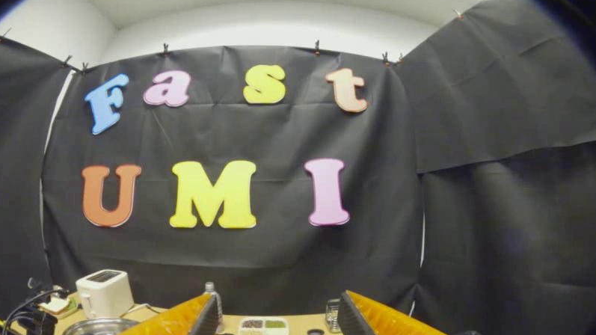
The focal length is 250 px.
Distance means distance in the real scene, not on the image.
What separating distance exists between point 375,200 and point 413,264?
0.383 m

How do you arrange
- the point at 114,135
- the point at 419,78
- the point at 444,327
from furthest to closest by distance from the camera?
the point at 419,78 > the point at 114,135 > the point at 444,327

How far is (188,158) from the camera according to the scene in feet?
3.190

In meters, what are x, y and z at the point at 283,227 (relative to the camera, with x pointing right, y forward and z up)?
(-0.059, 0.943, -0.275)

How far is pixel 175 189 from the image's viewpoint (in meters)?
0.916

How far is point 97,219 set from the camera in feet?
2.556

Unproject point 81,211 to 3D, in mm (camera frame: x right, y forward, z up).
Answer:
(-1005, 765, -180)

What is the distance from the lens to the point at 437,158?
921 mm

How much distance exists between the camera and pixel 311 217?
0.963 meters

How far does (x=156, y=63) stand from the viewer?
107.3cm

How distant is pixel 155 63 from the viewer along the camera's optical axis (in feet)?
3.514

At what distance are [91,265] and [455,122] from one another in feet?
5.703

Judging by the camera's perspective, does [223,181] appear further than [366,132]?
No

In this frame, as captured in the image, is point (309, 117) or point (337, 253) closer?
point (337, 253)

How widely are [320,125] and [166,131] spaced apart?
27.99 inches

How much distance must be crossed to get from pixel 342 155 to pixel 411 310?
90.7cm

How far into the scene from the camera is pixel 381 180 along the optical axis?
3.400 feet

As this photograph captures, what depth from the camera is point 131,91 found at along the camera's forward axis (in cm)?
99.7

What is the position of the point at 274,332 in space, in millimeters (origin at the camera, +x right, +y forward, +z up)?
(-59, 571, -567)

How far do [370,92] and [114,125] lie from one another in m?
1.309

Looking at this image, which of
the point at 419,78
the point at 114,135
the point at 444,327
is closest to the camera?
the point at 444,327

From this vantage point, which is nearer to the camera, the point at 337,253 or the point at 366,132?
the point at 337,253

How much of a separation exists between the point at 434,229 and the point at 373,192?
1.101ft
